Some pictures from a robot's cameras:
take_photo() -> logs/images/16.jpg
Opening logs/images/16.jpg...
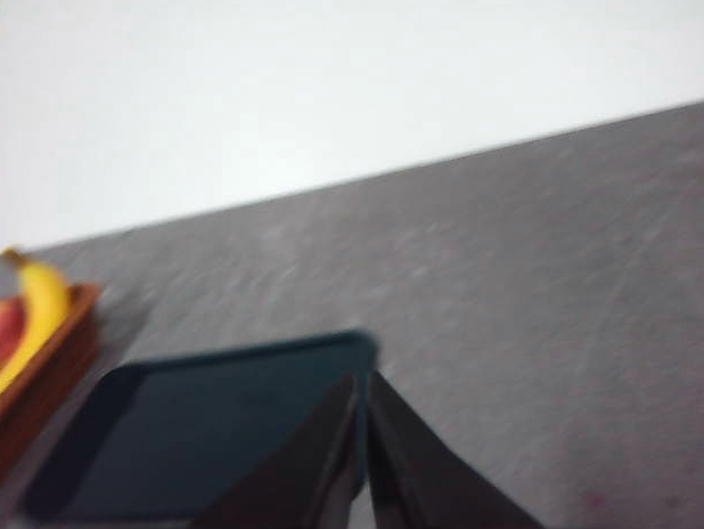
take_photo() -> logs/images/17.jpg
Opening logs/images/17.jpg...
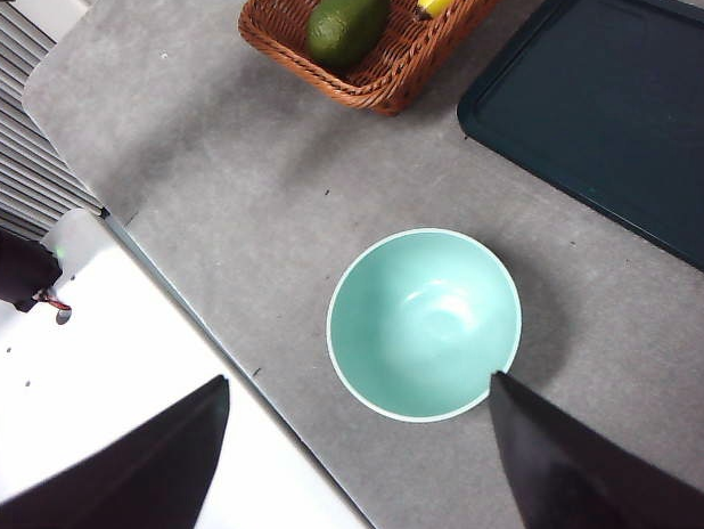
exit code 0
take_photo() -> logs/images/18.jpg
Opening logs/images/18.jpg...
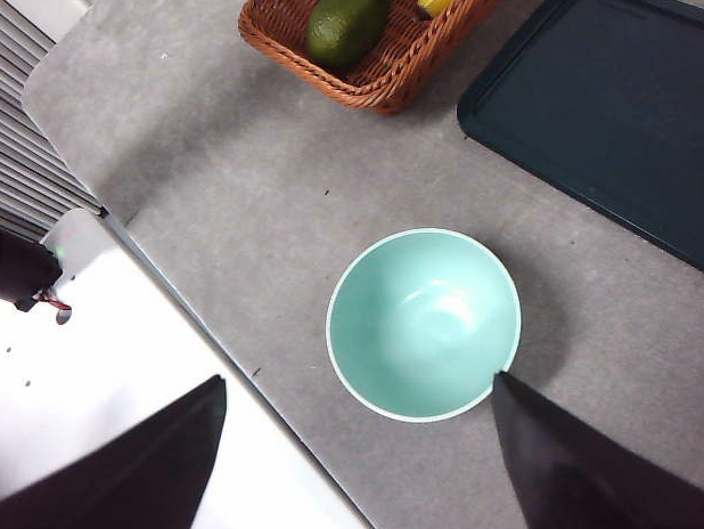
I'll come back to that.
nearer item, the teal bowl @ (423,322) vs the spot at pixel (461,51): the teal bowl @ (423,322)
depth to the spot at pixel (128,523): 3.2 inches
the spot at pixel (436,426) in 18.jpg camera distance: 13.3 inches
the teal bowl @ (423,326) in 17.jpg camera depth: 14.2 inches
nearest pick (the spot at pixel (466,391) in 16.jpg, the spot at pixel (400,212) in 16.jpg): the spot at pixel (466,391) in 16.jpg
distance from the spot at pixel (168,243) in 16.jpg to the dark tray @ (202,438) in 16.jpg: 16.6 inches
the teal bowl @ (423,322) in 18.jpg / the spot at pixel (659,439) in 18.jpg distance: 6.1 inches
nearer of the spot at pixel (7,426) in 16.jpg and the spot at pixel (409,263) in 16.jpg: the spot at pixel (7,426) in 16.jpg
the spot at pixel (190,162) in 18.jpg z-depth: 20.1 inches
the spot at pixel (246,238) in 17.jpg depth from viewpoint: 17.7 inches
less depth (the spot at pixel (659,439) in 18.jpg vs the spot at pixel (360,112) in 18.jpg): the spot at pixel (659,439) in 18.jpg
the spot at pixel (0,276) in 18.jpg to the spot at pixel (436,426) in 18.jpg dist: 17.4 inches
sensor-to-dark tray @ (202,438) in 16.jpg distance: 15.6 inches
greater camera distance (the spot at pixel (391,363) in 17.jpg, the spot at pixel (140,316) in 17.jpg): the spot at pixel (140,316) in 17.jpg
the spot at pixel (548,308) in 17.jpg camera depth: 13.3 inches
